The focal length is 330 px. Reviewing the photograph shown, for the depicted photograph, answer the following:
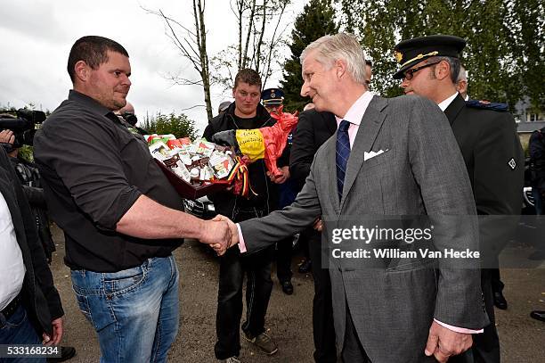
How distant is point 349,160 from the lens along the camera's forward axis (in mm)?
1684

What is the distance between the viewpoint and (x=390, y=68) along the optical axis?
13641 millimetres

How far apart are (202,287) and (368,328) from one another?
11.7 feet

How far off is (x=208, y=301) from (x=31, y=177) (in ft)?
9.38

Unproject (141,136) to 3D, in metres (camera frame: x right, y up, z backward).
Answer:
(-0.86, 0.29, -2.17)

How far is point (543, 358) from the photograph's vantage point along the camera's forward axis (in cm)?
310

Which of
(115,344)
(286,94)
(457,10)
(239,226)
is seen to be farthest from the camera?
(286,94)

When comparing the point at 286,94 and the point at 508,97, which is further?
the point at 286,94

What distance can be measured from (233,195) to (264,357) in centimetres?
159

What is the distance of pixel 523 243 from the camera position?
6.88 meters

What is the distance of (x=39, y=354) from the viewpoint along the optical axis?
1.87 m

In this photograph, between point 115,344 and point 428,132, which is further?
point 115,344

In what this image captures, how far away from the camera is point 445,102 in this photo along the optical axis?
2.32 metres

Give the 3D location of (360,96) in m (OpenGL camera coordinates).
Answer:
(0.49, 0.47, -1.86)

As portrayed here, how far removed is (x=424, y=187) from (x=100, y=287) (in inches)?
67.4

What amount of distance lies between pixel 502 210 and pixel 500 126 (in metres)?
0.53

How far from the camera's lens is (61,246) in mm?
6977

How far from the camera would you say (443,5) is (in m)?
11.9

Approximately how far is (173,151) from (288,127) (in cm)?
146

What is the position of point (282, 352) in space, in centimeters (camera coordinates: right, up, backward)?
(10, -168, -327)

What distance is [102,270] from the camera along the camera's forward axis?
1.74 meters

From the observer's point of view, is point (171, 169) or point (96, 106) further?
point (171, 169)

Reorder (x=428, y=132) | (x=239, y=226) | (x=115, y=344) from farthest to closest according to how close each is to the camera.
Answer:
(x=239, y=226) > (x=115, y=344) > (x=428, y=132)
